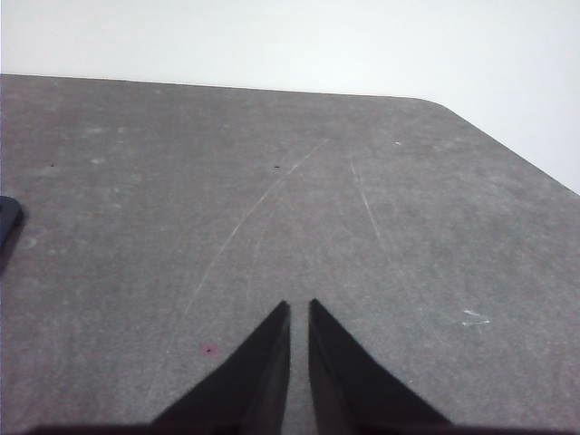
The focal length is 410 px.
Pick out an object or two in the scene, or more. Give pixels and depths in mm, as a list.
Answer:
- tray [7, 218]: 314 mm

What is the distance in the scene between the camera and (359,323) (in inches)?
11.26

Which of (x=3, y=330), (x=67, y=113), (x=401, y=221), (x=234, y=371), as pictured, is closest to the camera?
(x=234, y=371)

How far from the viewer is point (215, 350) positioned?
0.251 metres

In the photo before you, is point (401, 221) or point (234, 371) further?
point (401, 221)

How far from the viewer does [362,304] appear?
11.86 inches

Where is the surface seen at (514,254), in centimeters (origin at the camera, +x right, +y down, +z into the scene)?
(20.4, 3.5, 38.6)

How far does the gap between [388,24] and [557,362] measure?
577mm

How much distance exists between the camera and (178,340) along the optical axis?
253mm

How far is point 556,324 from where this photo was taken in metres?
0.312

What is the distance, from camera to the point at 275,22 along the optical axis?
0.646 metres

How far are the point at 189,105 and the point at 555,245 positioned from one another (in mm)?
491

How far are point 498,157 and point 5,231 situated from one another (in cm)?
59.2

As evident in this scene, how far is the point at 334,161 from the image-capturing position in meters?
0.503

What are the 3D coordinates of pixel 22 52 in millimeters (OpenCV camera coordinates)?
(-403, -242, 599)

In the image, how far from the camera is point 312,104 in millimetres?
680

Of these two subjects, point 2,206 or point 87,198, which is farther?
point 87,198

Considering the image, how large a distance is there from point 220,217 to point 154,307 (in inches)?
4.64
